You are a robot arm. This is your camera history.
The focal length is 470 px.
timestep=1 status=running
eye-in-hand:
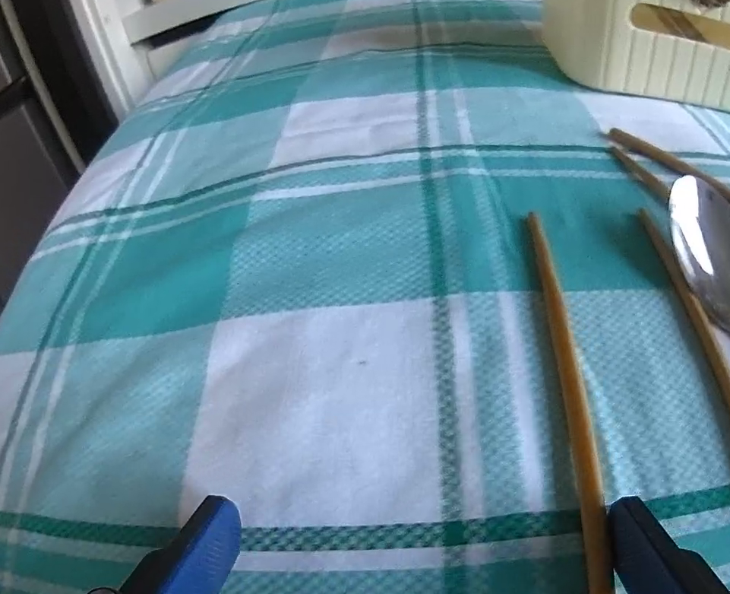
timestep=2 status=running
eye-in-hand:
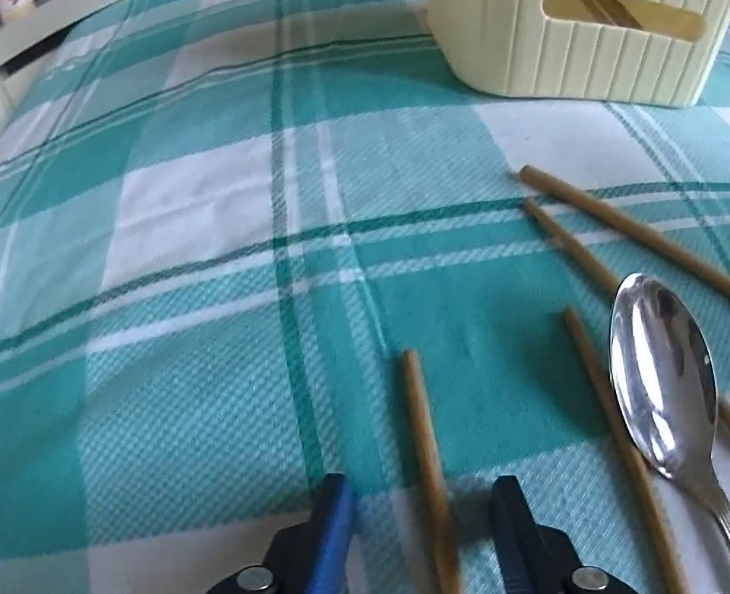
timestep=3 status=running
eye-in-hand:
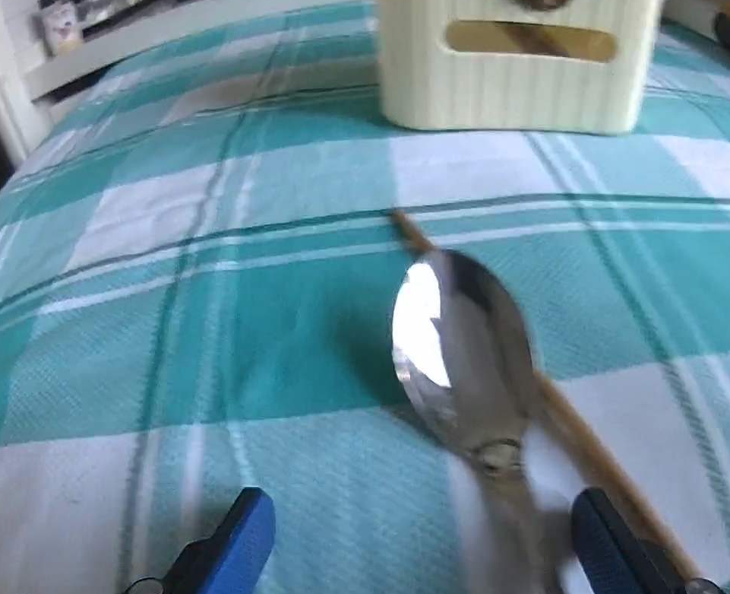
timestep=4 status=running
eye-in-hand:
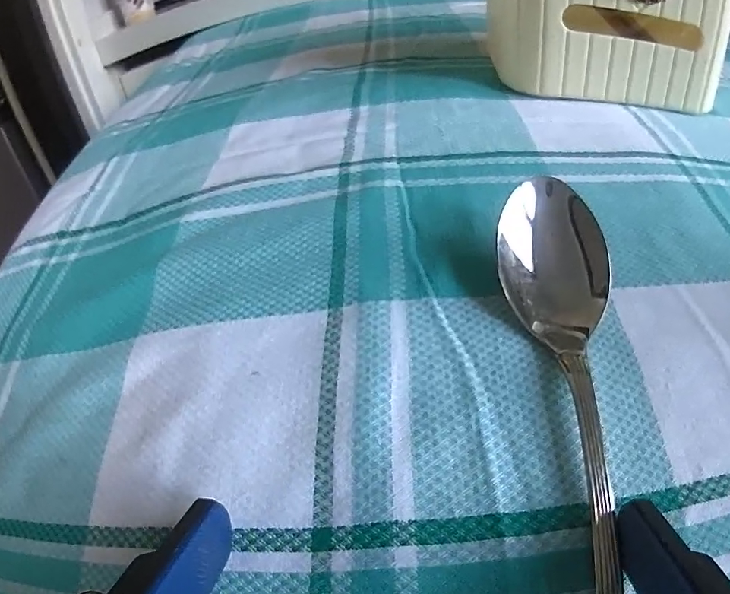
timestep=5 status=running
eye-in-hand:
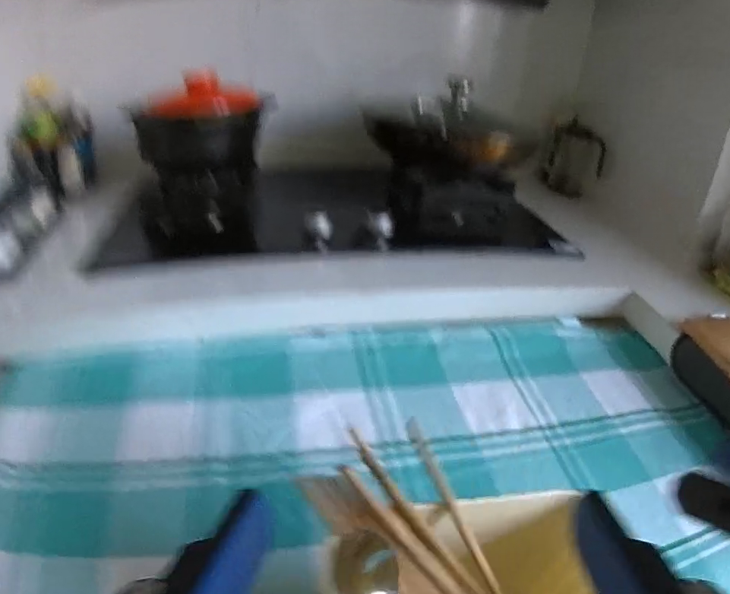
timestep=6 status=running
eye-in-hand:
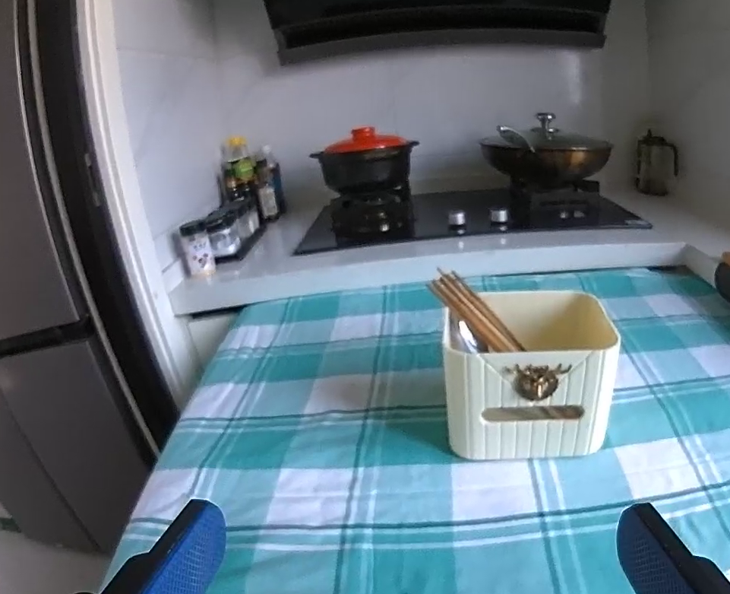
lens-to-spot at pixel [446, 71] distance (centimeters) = 120.7
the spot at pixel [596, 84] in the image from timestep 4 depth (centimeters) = 25.4
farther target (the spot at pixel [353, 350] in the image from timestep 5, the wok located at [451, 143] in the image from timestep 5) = wok located at [451, 143] in the image from timestep 5
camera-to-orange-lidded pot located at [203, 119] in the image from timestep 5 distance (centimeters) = 61.4
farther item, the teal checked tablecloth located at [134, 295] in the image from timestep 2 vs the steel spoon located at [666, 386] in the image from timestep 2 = teal checked tablecloth
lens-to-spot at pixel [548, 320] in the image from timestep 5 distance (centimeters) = 62.3
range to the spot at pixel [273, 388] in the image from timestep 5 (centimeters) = 47.5
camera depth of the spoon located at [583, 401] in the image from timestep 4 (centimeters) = 12.0
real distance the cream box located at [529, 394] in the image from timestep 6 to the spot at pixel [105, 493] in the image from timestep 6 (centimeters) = 115.9
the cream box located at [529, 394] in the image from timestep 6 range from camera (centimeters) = 38.5
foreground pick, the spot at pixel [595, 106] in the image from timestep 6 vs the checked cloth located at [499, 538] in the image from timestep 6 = checked cloth located at [499, 538] in the image from timestep 6
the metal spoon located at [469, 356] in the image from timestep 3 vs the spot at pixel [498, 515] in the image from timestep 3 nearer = spot at pixel [498, 515] in the image from timestep 3
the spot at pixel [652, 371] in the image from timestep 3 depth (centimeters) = 13.0
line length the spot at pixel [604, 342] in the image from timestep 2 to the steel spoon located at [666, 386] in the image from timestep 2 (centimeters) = 2.9
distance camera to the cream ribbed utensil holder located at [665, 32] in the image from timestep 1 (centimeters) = 21.3
